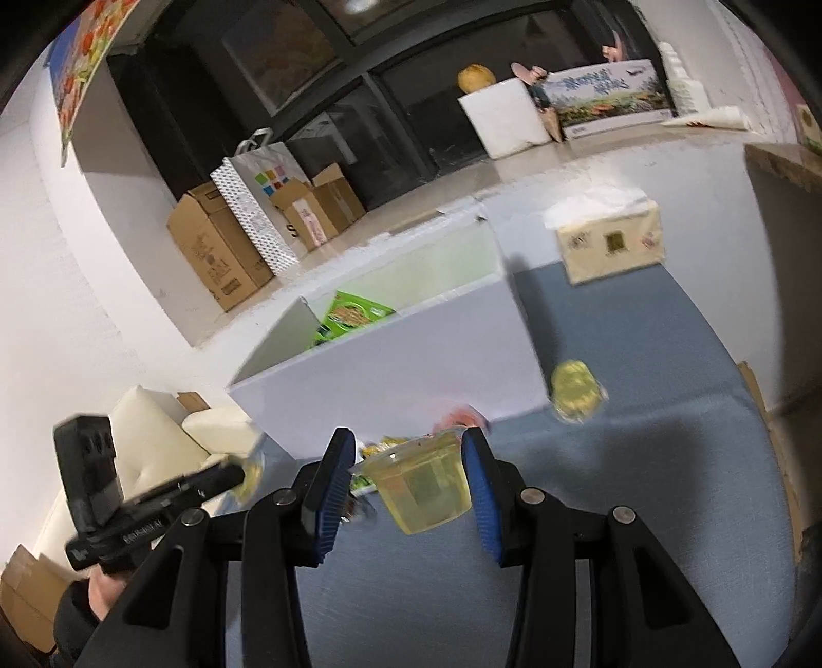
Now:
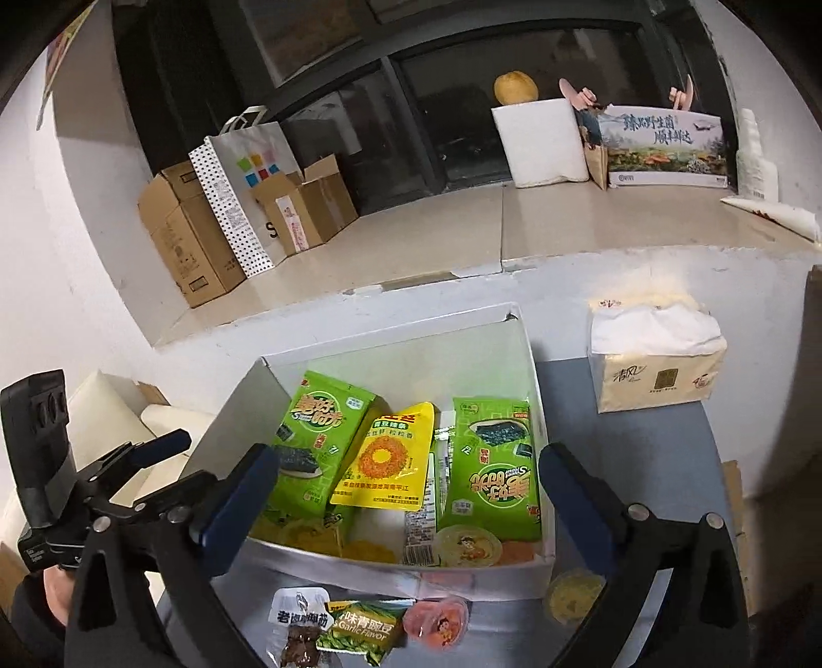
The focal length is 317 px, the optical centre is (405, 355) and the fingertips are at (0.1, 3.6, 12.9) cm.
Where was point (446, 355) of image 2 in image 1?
[440, 258]
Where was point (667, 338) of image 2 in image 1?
[600, 207]
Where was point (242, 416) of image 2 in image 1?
[285, 336]
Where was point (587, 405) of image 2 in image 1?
[562, 284]
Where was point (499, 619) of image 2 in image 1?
[517, 431]
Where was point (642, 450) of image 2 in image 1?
[613, 300]
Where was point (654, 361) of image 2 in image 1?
[595, 226]
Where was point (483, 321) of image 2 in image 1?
[461, 226]
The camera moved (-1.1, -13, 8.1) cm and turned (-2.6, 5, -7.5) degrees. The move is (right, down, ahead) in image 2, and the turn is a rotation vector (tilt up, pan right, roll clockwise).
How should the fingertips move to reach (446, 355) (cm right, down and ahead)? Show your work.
Match in image 1: (440, 258)
Lens distortion: small
Without the rotation = (440, 258) rotated by (2.6, -5, 7.5) degrees = (426, 247)
Disparity in y = 247 - 355 = -108 px
Pixels from centre = 247 - 355 = -108 px
Depth = (focal length · move down - pixels from centre · move ahead) / disparity = (317 · (-13) - (-108) · 8.1) / (-108) = (-4121 - (-874.8)) / (-108) = -3246.2 / (-108) = 30.1 cm
Right of the camera = (x - centre x) · depth / focal length = (446 - 405) · 30.1 / 317 = 3.9 cm
Down from the camera = (y - centre y) · depth / focal length = (355 - 355) · 30.1 / 317 = 0.0 cm
From the fingertips = (right, down, depth) - fingertips = (3.9, 0.0, 30.1) - (0.1, 3.6, 12.9) = (3.8, -3.6, 17.2) cm
Is that point where the fingertips would close? no
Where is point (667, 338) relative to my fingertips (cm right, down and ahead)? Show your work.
Match in image 1: (600, 207)
Lens distortion: too large to triangulate
Depth by eye ≈ 19.5 cm
Right of the camera ≈ 21.7 cm
Down from the camera ≈ -1.4 cm
From the fingertips = (right, down, depth) - fingertips = (21.7, -1.4, 19.5) - (0.1, 3.6, 12.9) = (21.6, -5.0, 6.6) cm
Is that point where the fingertips would close? no
